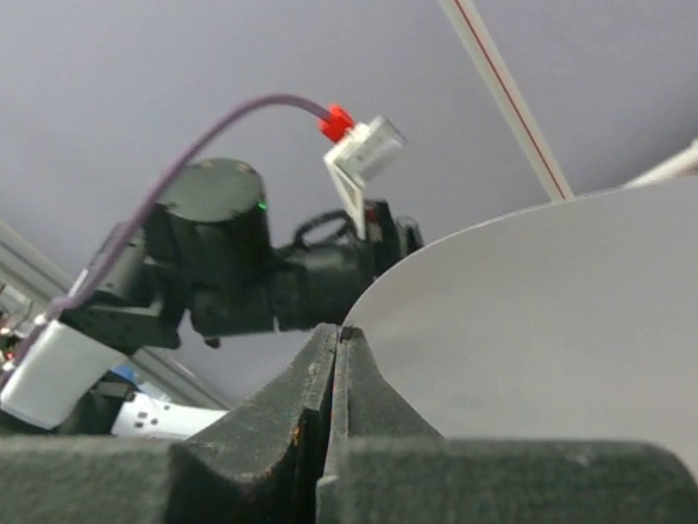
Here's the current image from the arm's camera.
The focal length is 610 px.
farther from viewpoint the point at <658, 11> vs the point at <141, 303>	point at <658, 11>
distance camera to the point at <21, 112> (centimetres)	63.6
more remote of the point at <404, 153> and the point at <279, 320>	point at <404, 153>
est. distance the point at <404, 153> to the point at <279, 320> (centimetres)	36.7
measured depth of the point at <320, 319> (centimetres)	39.3
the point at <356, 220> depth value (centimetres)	38.5
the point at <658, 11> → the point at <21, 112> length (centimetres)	68.9
